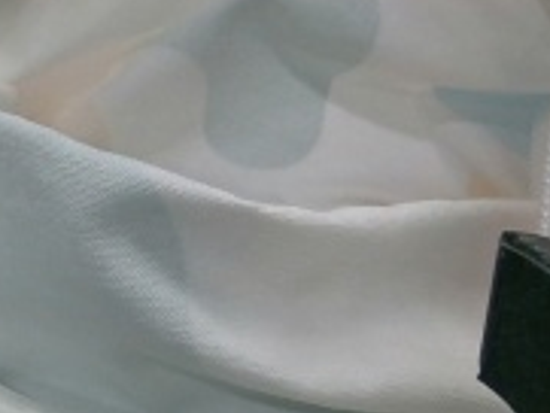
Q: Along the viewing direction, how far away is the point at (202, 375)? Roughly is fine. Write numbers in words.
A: one hundred fifty-nine millimetres
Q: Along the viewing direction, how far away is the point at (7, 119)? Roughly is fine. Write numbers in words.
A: one hundred fifty-six millimetres
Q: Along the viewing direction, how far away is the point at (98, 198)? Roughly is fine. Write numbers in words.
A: one hundred forty-eight millimetres
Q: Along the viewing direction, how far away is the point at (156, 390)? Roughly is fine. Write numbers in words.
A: one hundred sixty-six millimetres
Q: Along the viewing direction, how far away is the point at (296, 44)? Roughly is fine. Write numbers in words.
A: two hundred fifty millimetres
